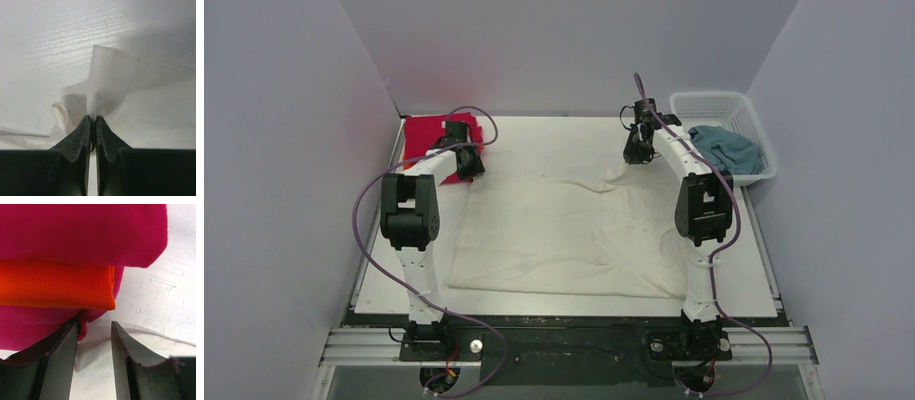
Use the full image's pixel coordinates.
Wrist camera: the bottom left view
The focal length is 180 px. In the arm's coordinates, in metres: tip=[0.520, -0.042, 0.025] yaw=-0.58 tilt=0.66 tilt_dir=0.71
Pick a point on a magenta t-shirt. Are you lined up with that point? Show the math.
Magenta t-shirt: pixel (41, 228)
Where the gripper would land if lowered vertically: (92, 321)
Gap right in the image ≈ -0.032 m
Gap up in the image ≈ 0.067 m
Image right, in the arm's axes = (cos(yaw), sin(yaw)) = (cos(-0.58), sin(-0.58)) = (0.836, -0.548)
Image up, in the arm's axes = (-sin(yaw), cos(yaw)) = (0.548, 0.836)
Move = gap right · image right + gap up · image up = -0.032 · (0.836, -0.548) + 0.067 · (0.548, 0.836) = (0.010, 0.074) m
Goal = tip + move = (0.520, -0.042) + (0.010, 0.074) = (0.530, 0.032) m
Distance to move = √(0.010² + 0.074²) = 0.075 m
Lined up (within 0.02 m)? 0.075 ≥ 0.02, so no
